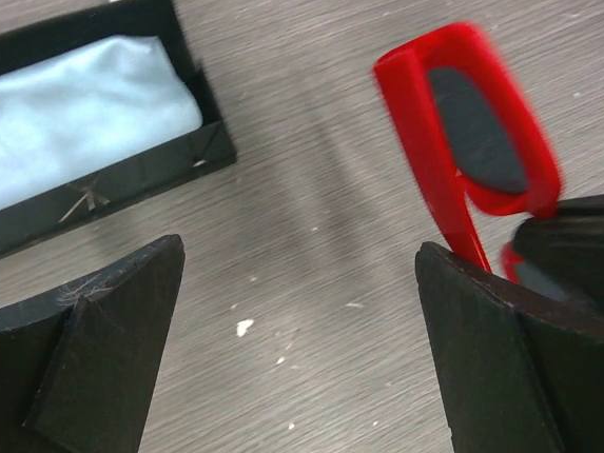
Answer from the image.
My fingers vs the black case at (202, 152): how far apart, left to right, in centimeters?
left by 4.7 centimeters
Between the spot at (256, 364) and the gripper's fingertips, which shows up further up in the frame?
the gripper's fingertips
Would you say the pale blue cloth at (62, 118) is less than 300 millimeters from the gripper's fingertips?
yes
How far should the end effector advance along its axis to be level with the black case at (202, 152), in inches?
2.5 inches
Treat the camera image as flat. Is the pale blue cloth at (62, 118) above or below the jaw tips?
above
